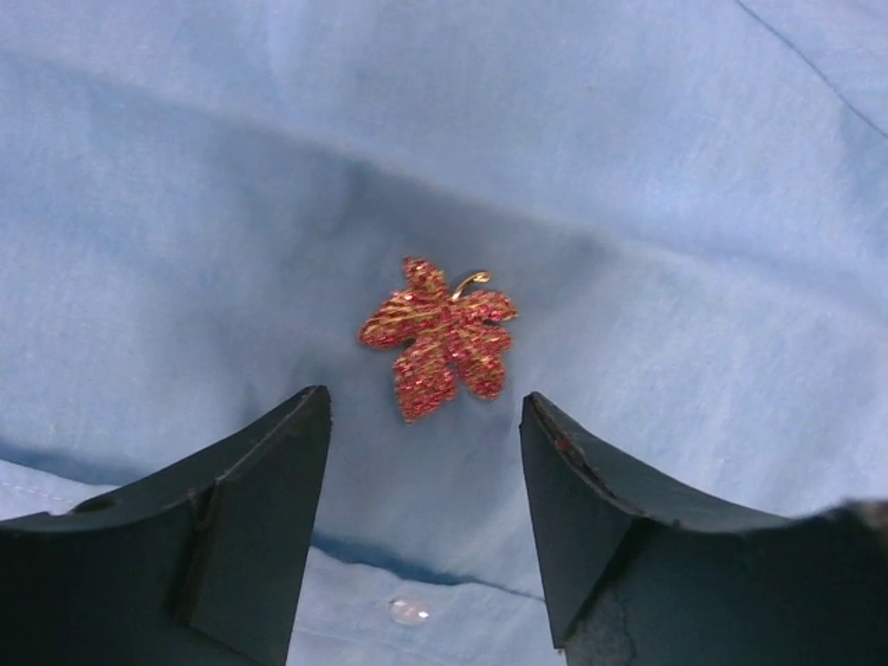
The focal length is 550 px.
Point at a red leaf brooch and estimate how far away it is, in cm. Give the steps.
Pixel: (458, 340)
Edges: (361, 330), (499, 356)
Size in the image = sqrt((499 - 361)**2 + (356 - 330)**2) = 140 px
Real size ~ 3.9 cm
Distance from the camera = focal length * real size / size in the image = 550 * 3.9 / 140 = 15.3 cm
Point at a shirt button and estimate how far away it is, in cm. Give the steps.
Pixel: (408, 611)
Edges: (391, 611), (428, 611)
Size in the image = 428 - 391 = 37 px
Real size ~ 1.1 cm
Distance from the camera = focal length * real size / size in the image = 550 * 1.1 / 37 = 16.4 cm
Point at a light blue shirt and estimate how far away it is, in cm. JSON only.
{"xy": [661, 169], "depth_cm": 15.0}
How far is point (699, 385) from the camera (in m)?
0.17
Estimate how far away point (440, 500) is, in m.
0.16
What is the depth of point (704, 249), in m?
0.16
